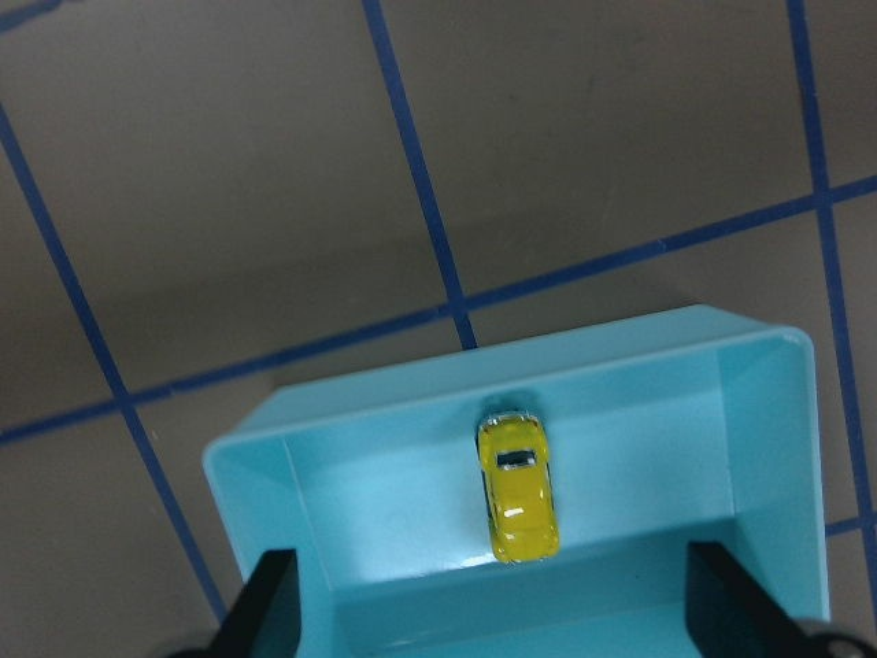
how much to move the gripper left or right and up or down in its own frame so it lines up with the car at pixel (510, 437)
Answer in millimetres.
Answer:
right by 32 mm, then down by 36 mm
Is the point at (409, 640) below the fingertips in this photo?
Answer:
yes
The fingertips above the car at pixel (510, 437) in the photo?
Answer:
no
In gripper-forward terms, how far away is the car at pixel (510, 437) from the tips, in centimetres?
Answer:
25.1 cm
